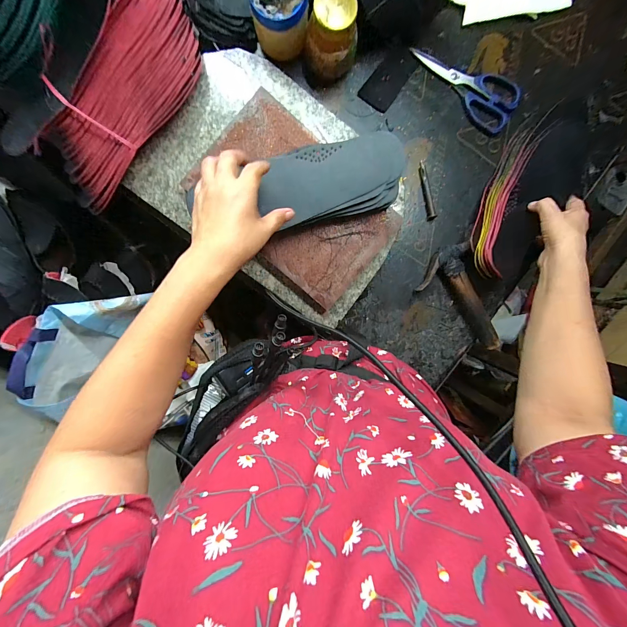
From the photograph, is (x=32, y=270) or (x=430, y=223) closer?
(x=430, y=223)

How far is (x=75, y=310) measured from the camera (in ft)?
1.679

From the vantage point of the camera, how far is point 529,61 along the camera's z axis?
474mm

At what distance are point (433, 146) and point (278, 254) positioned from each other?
309 mm

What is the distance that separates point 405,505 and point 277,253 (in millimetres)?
343

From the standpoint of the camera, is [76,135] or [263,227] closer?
[263,227]

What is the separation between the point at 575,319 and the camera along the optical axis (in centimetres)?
36.0

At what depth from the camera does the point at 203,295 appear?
0.286 metres

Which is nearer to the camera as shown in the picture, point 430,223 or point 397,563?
point 397,563

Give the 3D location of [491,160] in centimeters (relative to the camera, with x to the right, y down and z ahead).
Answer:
(29.4, -25.2, 48.5)

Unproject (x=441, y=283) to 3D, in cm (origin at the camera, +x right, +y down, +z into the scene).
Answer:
(21.6, -5.0, 49.5)

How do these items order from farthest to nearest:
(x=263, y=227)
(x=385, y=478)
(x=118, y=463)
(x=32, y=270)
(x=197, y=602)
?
(x=32, y=270) > (x=263, y=227) > (x=118, y=463) > (x=385, y=478) > (x=197, y=602)

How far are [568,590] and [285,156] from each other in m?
0.453

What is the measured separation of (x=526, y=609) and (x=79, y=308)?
2.151 ft

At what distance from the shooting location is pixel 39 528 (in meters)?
0.172

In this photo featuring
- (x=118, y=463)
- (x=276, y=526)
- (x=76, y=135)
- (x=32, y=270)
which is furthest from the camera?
(x=32, y=270)

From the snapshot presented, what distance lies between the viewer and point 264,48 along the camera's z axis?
0.440m

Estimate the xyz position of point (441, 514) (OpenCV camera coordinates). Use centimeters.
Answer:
(8.3, 13.0, 18.9)

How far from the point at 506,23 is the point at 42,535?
0.816m

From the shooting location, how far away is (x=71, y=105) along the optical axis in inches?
13.82

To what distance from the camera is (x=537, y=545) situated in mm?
175

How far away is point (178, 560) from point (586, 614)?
0.699 feet

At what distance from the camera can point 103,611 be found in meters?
0.141
